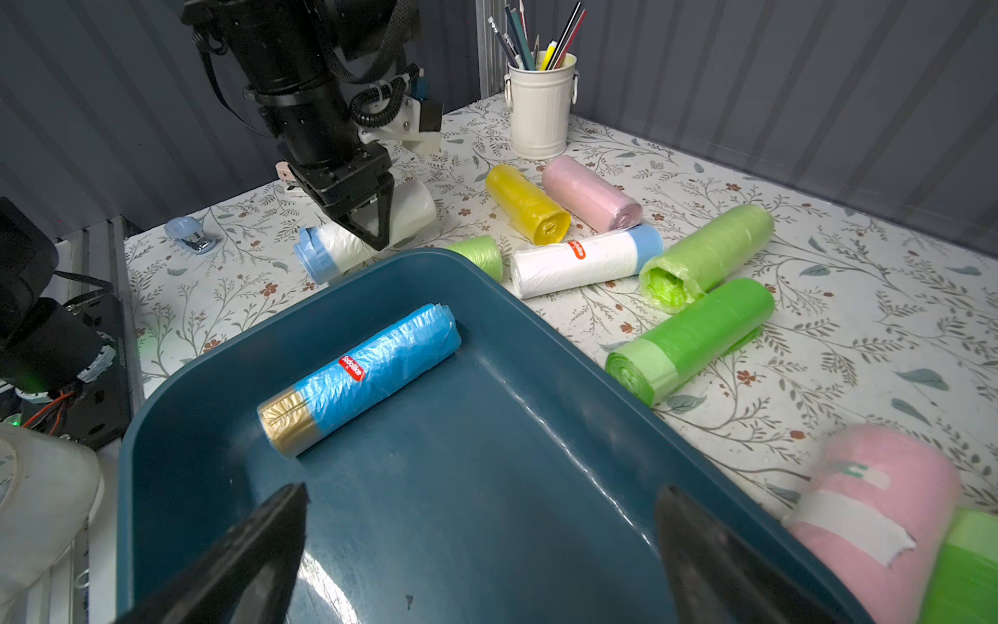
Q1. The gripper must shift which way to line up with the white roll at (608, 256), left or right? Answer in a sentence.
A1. The white roll at (608, 256) is positioned to the gripper's right.

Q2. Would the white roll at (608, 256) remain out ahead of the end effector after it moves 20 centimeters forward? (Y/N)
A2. Y

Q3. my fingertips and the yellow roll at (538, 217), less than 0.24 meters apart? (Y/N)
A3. N

